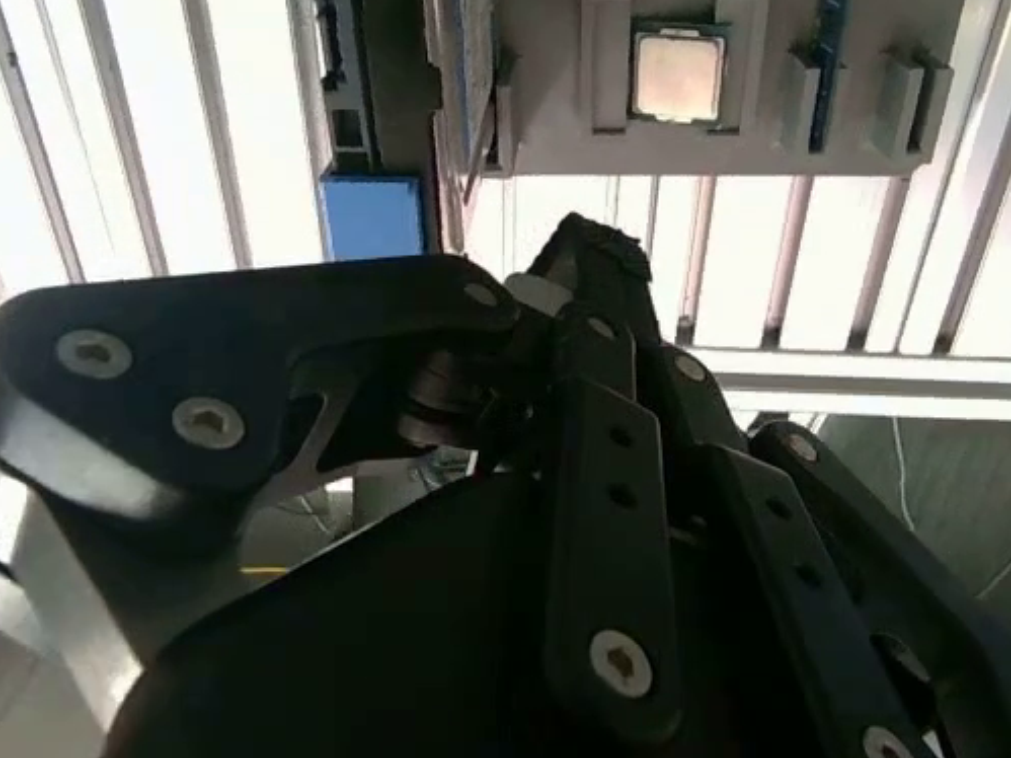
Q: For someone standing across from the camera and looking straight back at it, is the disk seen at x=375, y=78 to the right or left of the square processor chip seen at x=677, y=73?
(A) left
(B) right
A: B
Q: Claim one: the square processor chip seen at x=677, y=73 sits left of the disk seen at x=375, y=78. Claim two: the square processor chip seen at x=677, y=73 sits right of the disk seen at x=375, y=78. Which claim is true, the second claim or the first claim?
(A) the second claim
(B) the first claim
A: A
